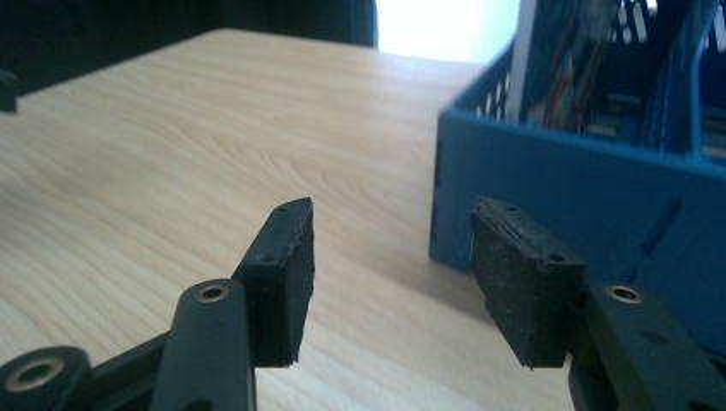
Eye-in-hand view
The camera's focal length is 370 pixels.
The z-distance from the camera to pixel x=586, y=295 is 2.7in.
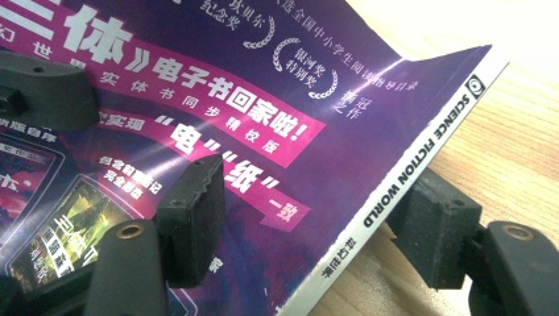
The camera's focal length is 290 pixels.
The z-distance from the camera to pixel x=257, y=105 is 5.0in.
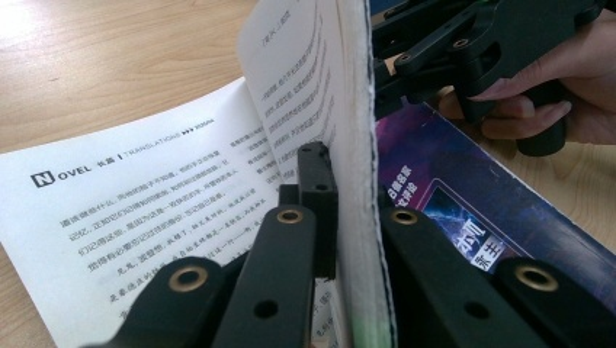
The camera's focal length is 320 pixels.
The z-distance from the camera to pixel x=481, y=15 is 5.2in.
